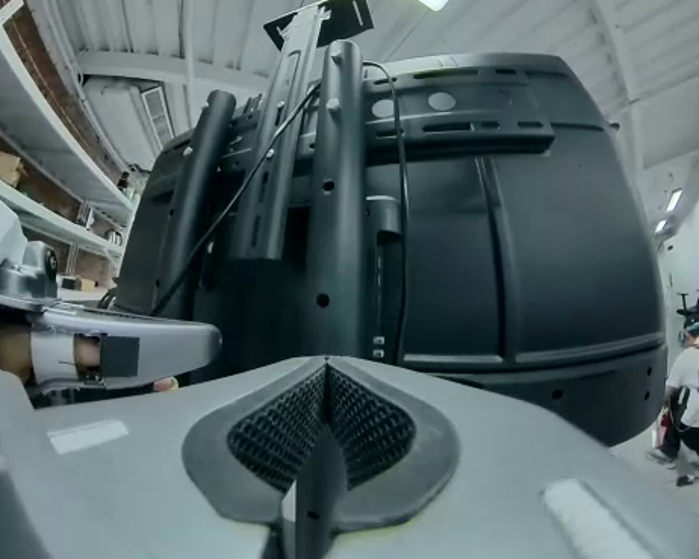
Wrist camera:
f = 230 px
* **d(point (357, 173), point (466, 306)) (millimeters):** 188
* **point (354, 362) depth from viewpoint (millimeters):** 109
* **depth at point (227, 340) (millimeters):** 297
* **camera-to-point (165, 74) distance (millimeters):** 948
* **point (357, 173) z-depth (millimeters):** 177
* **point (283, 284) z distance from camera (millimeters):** 278
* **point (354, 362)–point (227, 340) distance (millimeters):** 259
